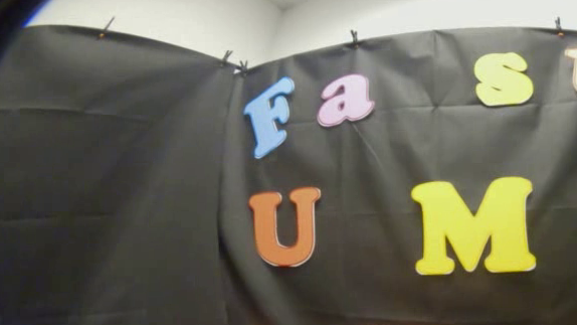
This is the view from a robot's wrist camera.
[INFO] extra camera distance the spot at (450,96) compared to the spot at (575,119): 0.26 m.
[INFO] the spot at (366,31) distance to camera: 1.26 m.
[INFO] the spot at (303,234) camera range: 1.11 m.
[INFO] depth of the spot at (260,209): 1.25 m.
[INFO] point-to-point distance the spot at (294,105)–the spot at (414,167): 0.59 m.
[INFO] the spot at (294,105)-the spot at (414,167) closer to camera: The spot at (414,167).
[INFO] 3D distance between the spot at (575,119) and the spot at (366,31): 0.91 m.
